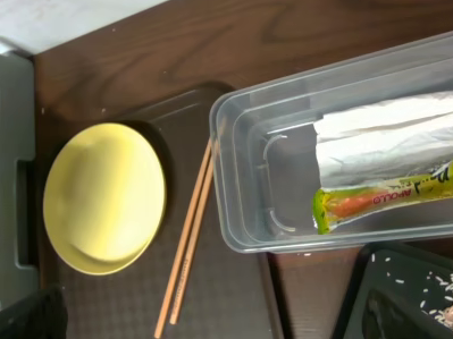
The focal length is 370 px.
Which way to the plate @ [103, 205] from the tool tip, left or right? left
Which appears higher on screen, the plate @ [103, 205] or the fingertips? the plate @ [103, 205]
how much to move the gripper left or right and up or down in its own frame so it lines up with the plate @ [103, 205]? 5.4 in to the left and 5.9 in down
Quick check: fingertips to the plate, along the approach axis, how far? ~13.4 in
